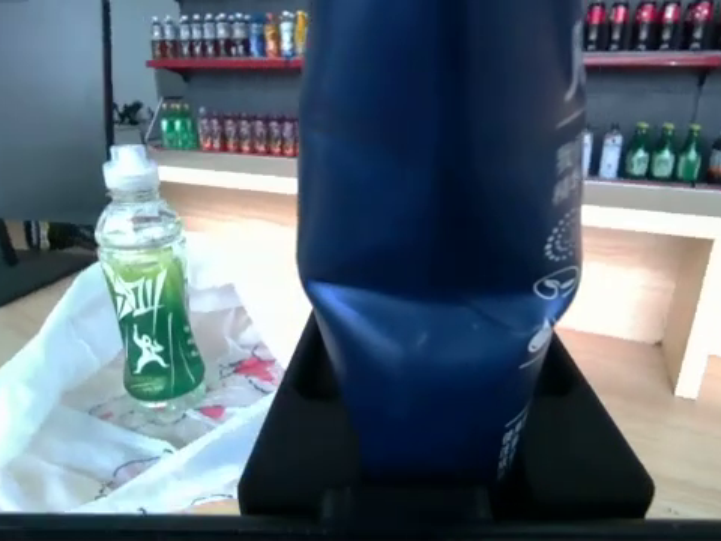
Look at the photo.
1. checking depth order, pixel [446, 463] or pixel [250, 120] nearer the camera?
Pixel [446, 463]
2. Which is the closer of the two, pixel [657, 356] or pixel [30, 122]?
Pixel [657, 356]
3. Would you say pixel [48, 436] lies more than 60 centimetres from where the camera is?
No
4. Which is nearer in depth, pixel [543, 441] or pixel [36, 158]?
Pixel [543, 441]
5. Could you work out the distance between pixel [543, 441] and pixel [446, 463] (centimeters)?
1.7 centimetres
